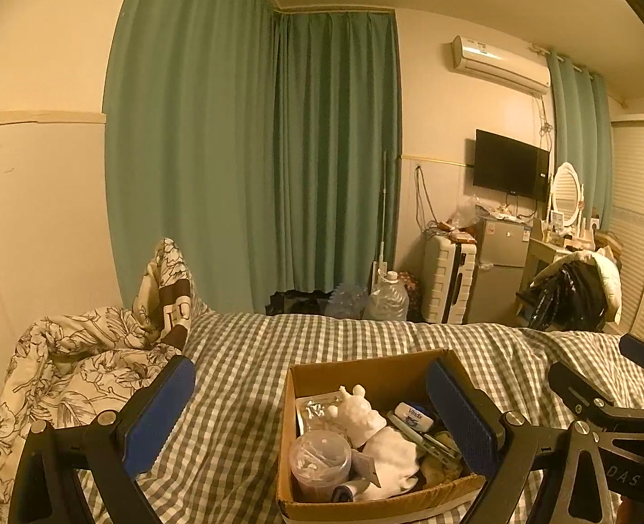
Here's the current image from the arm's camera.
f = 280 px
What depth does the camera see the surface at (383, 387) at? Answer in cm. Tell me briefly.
35 cm, roughly.

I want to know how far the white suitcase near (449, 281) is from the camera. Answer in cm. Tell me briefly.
Roughly 169 cm.

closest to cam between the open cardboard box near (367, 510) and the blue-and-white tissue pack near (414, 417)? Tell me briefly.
The closer one is the open cardboard box.

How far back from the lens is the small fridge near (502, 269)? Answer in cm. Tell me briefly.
I'd say 165 cm.

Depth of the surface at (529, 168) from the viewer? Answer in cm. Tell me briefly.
Around 170 cm.

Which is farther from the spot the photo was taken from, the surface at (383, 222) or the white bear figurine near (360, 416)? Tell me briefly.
I'd go with the surface at (383, 222).

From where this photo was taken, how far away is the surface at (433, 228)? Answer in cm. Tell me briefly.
192 cm or so.

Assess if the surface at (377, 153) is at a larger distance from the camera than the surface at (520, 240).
yes

